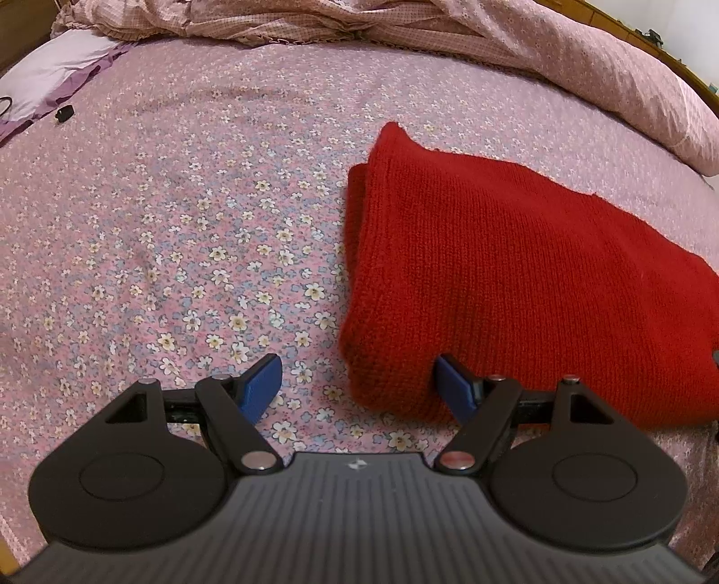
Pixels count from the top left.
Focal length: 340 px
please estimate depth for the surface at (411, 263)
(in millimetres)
165 millimetres.
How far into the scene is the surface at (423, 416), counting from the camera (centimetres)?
14.8 centimetres.
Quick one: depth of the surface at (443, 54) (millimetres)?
488 millimetres.
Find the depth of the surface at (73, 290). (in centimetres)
17.2 centimetres.
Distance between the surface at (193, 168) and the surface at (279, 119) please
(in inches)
4.1 inches.
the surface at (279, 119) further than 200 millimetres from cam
Yes.
